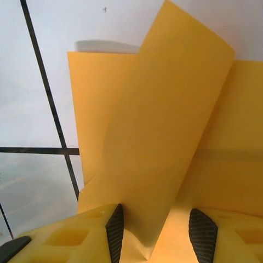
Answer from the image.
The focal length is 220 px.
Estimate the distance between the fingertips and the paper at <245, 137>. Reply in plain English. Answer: Close to 5.0 cm.
